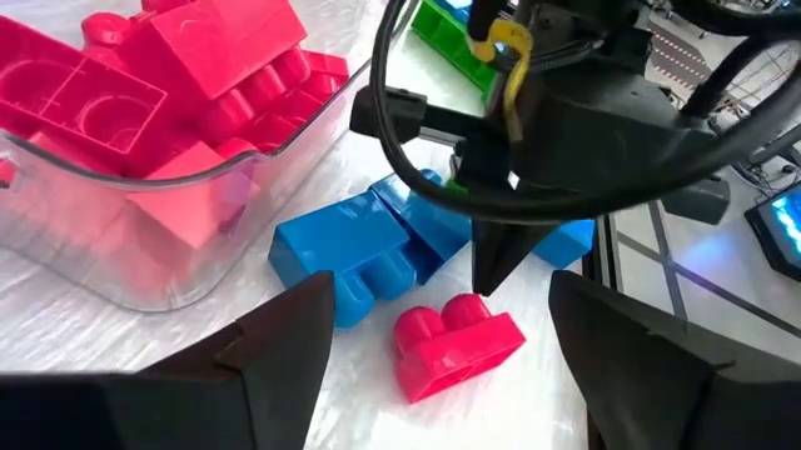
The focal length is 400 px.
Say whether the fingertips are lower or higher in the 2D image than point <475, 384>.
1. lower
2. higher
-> 2
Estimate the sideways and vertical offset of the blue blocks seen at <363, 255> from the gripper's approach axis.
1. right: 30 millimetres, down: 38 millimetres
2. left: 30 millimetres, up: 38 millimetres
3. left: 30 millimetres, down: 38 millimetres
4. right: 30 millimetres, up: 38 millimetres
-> 3
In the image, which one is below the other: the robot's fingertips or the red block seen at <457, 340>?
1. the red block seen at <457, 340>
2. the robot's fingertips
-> 1
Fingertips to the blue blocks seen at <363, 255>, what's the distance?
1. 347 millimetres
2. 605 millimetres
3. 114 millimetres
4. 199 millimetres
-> 3
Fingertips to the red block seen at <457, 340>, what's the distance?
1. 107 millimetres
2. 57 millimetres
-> 1
